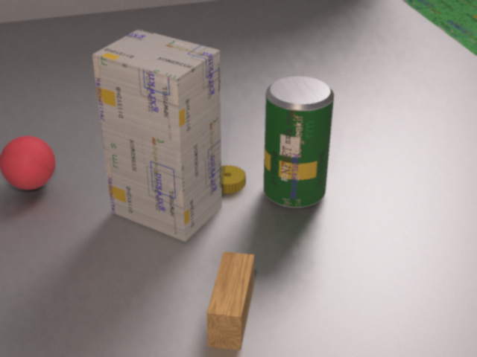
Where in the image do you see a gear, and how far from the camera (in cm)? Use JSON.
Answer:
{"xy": [232, 179], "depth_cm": 76.5}

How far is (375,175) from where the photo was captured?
79.4 cm

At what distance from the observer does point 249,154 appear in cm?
82.8

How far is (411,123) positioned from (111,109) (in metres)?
0.400

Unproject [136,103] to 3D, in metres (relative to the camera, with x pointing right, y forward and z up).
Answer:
(-0.090, 0.637, 0.066)

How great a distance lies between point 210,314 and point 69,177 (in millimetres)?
296

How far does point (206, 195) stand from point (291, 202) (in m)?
0.090

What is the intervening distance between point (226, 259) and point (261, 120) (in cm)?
31.0

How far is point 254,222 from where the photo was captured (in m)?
0.724

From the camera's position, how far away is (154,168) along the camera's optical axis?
0.667 m

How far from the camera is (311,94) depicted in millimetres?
689

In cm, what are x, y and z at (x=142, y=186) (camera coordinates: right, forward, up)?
(-9.1, 68.9, -0.7)

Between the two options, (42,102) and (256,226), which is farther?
(42,102)

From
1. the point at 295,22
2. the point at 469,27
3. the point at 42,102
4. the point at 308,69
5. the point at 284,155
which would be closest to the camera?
the point at 284,155

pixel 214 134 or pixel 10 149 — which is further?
pixel 10 149

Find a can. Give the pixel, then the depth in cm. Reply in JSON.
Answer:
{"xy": [297, 140], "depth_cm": 69.2}

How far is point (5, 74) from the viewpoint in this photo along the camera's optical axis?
0.996 meters

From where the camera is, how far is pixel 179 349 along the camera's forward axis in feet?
1.919

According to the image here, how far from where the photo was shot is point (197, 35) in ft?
3.640
